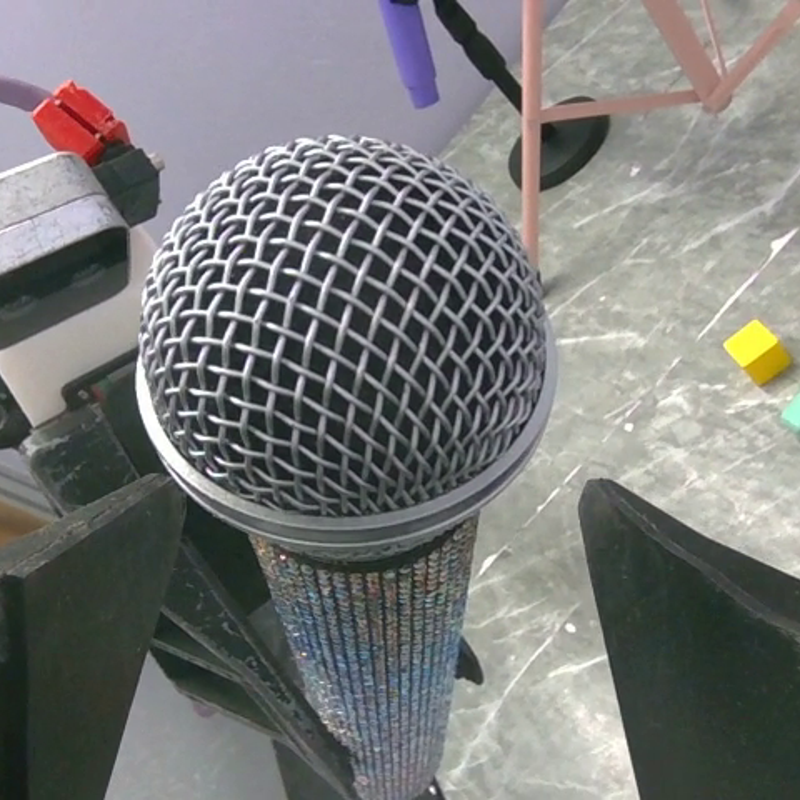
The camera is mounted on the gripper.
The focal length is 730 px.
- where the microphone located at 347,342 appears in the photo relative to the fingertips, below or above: above
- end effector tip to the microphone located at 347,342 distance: 7.9 cm
